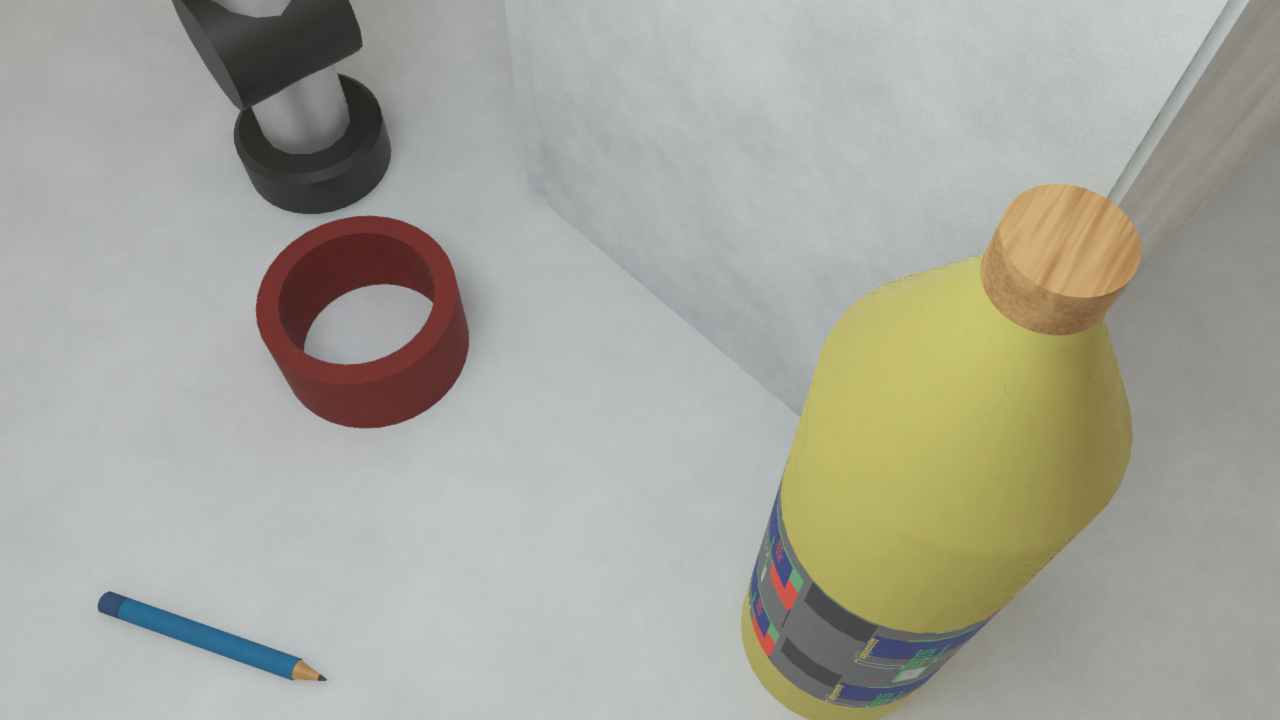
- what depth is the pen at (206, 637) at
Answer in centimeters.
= 49.6
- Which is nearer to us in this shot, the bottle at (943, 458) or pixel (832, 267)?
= bottle at (943, 458)
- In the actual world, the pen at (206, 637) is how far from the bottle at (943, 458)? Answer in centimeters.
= 36.4
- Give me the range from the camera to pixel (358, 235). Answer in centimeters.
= 56.0
